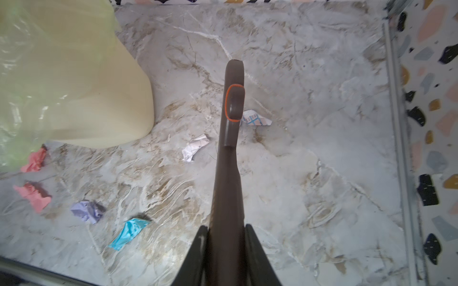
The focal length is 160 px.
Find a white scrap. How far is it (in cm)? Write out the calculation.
Pixel: (201, 141)
Endpoints: (183, 158), (206, 135)
Span in pixels = √((206 − 183)² + (158 − 135)²) = 33 px
True span ≈ 7.0 cm
Distance from the camera = focal length × true span ÷ span in pixels = 160 × 7.0 ÷ 33 = 33.9 cm
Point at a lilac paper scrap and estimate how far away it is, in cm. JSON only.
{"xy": [85, 210], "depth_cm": 36.2}
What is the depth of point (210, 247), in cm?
7.8
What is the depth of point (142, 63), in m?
0.457
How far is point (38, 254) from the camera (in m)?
0.363
